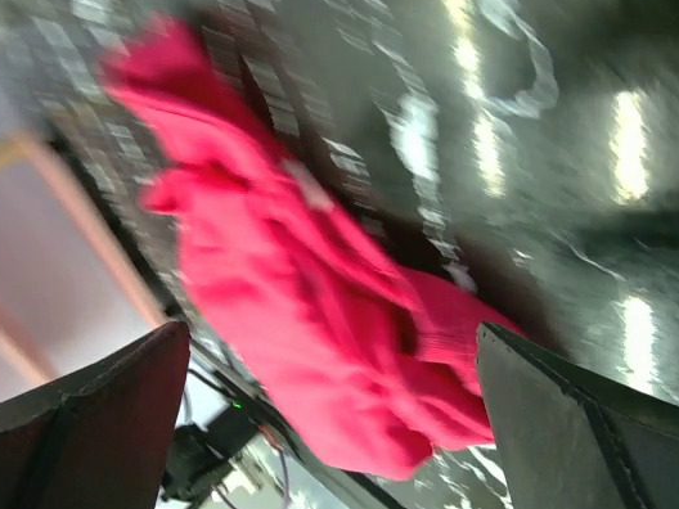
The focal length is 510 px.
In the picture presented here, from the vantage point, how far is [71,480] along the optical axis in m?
0.082

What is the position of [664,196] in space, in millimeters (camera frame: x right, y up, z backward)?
(70, 13, -109)

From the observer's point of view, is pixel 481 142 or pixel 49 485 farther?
pixel 481 142

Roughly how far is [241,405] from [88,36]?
0.518 meters

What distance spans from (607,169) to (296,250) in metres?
0.134

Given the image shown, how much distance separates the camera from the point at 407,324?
205mm

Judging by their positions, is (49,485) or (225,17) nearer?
(49,485)

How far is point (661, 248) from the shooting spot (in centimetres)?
11.7

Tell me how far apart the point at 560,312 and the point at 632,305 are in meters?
0.024

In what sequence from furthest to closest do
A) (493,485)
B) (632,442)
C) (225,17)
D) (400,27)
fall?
(493,485)
(225,17)
(400,27)
(632,442)

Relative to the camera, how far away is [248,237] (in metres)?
0.240

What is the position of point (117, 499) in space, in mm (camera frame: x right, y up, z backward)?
(-45, -49, -99)

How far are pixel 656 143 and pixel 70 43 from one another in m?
0.372

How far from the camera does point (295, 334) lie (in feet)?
0.823

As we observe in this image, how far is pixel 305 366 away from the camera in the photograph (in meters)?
0.276

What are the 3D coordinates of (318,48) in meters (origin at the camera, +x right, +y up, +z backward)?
(-0.007, 0.066, -0.163)

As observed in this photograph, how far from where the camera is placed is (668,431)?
0.226 feet

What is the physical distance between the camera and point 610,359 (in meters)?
0.150

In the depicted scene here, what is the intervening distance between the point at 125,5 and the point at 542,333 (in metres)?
0.243

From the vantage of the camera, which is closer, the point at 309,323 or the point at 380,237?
the point at 380,237

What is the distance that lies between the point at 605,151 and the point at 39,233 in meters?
0.835

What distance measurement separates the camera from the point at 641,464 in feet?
0.224

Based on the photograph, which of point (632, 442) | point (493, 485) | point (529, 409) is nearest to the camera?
point (632, 442)
